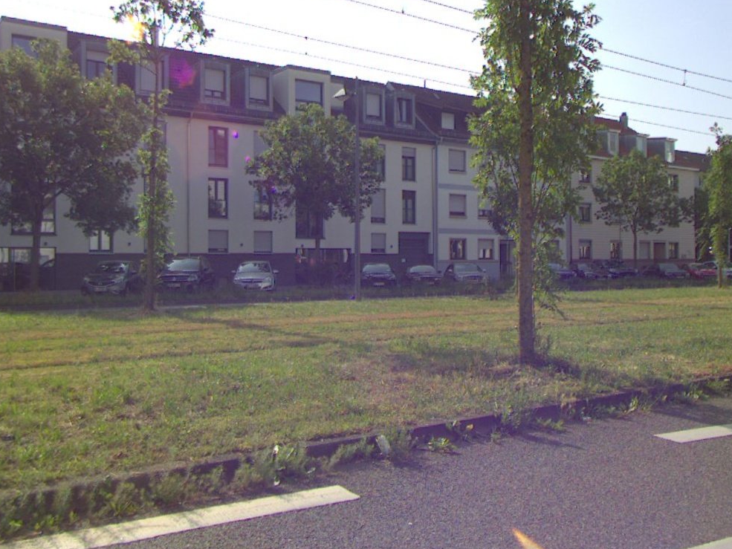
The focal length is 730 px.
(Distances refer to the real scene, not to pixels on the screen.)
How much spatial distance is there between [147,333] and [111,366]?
139 inches

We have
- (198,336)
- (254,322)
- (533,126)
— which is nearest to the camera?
(533,126)

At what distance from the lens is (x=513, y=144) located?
27.2ft

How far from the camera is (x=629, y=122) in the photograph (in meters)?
71.9

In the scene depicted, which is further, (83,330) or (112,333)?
(83,330)

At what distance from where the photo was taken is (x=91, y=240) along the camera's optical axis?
3675cm

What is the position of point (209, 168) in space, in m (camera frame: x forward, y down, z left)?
(40.41, -5.75, 8.82)

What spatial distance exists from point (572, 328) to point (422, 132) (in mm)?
39867

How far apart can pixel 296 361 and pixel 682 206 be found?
5690cm

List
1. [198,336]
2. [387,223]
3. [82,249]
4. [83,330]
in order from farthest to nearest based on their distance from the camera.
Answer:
[387,223] > [82,249] > [83,330] > [198,336]

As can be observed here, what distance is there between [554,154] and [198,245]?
111 feet

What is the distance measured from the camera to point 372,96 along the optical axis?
48346 mm

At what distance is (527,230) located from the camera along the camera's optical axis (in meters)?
8.60

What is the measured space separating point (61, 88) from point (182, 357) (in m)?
19.7

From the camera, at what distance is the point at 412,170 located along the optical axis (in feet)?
164

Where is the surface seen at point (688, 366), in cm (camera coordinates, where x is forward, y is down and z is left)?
(809, 94, -342)

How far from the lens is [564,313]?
1460cm

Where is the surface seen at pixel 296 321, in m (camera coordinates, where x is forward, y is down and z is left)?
(12.84, 0.79, 1.23)

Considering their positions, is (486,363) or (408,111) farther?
(408,111)

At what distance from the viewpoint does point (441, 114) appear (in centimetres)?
5274

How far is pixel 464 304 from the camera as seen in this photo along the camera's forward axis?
16971mm

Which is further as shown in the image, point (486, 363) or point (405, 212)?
point (405, 212)

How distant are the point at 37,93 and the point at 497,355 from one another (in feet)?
72.6
